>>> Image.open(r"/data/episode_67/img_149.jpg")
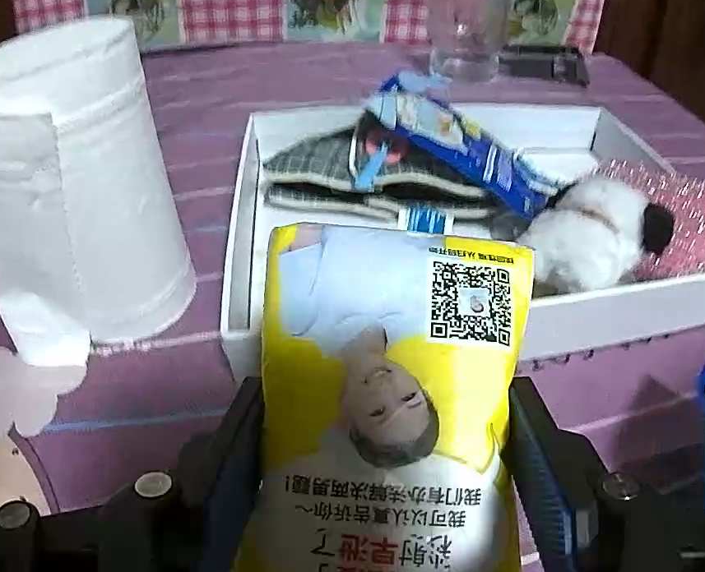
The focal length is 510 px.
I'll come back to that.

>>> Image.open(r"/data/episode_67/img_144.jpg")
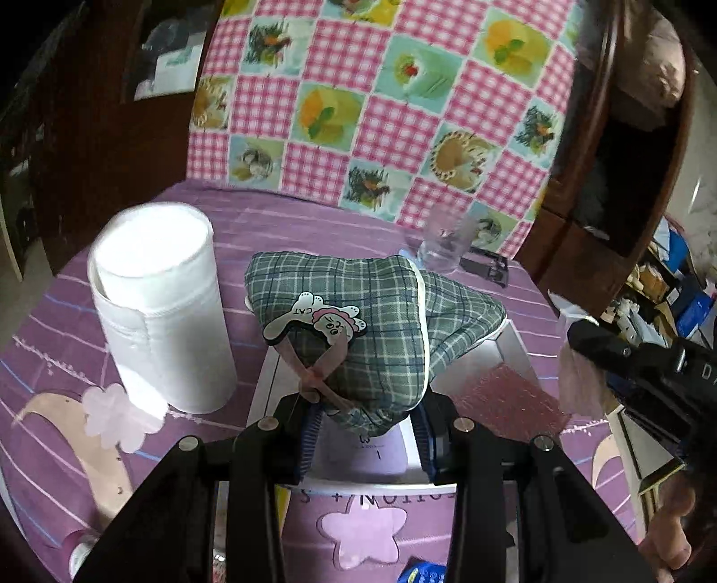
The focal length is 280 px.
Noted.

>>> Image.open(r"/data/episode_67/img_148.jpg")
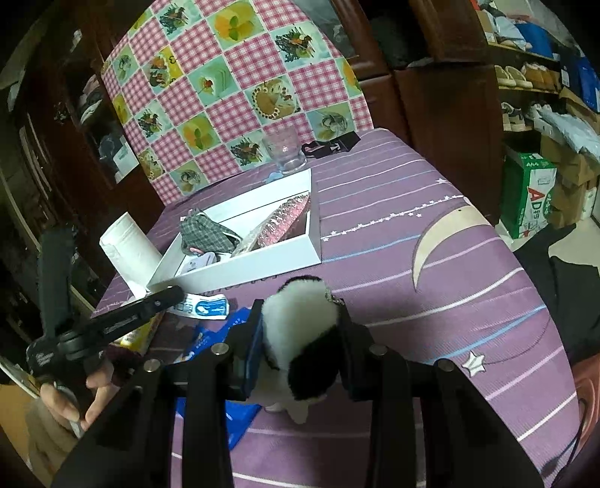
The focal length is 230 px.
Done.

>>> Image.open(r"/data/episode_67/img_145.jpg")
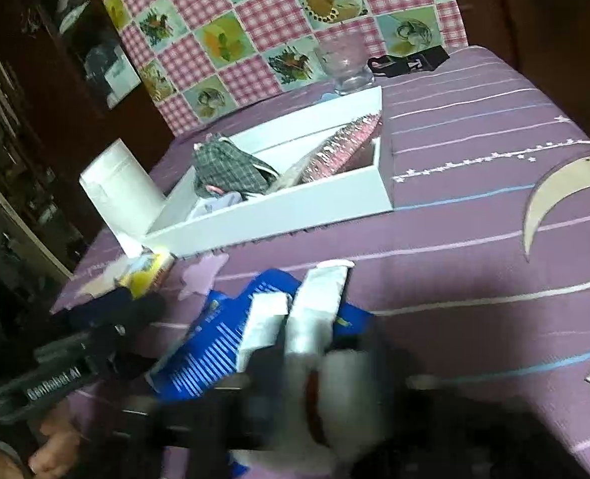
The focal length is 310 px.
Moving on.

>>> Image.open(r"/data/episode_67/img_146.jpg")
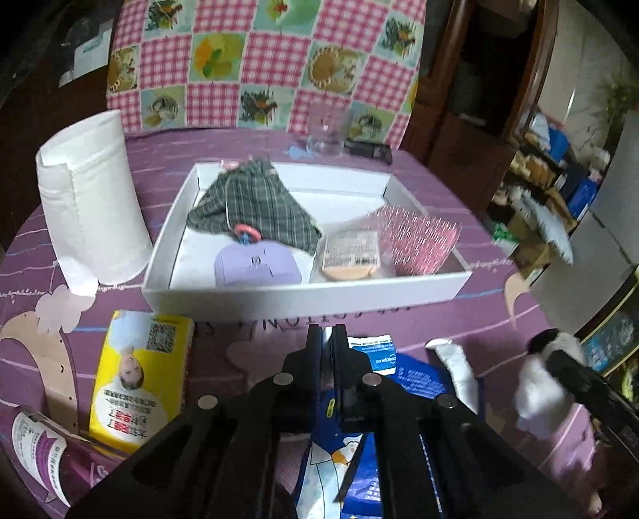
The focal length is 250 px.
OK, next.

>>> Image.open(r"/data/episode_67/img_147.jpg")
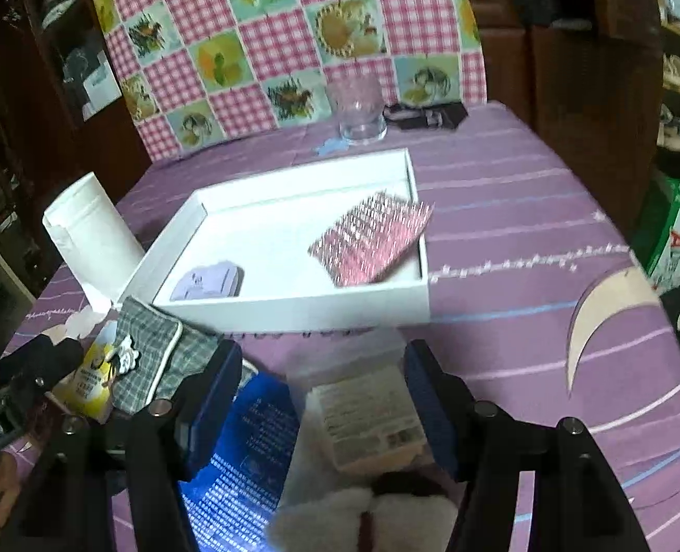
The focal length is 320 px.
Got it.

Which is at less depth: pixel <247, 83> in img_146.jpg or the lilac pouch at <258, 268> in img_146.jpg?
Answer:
lilac pouch at <258, 268> in img_146.jpg
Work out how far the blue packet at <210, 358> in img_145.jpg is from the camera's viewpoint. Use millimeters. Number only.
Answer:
182
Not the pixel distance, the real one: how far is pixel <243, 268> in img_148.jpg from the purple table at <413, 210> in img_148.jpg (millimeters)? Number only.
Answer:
210
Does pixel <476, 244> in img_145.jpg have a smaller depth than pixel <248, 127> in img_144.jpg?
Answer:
yep
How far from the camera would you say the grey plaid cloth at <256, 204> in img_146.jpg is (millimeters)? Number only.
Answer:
184
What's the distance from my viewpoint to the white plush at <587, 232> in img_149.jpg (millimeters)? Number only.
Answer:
204
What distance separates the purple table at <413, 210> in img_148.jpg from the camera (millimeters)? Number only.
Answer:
250
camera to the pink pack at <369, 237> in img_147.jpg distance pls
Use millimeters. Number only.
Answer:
217
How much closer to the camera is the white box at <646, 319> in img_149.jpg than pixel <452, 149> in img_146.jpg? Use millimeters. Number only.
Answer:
378
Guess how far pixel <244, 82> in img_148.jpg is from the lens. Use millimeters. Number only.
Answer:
464
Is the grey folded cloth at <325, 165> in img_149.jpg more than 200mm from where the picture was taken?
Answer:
yep
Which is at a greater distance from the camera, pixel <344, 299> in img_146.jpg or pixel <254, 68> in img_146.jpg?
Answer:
pixel <254, 68> in img_146.jpg
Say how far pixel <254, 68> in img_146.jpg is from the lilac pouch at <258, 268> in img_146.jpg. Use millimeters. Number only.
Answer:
455
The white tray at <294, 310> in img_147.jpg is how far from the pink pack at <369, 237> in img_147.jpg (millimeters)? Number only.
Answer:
70
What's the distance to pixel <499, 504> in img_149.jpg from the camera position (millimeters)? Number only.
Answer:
98
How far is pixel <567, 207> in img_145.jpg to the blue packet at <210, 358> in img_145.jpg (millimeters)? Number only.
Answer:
256
